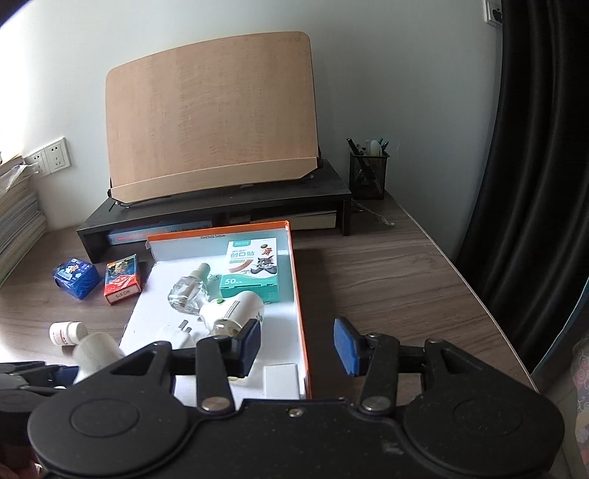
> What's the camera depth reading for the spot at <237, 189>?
44.1 cm
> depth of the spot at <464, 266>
74.4 cm
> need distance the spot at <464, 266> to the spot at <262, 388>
76.0 cm
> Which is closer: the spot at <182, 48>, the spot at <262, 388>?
the spot at <262, 388>
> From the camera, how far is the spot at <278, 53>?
36.9 cm
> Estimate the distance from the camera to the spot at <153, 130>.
39.6 cm
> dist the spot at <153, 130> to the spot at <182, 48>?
16.1 cm
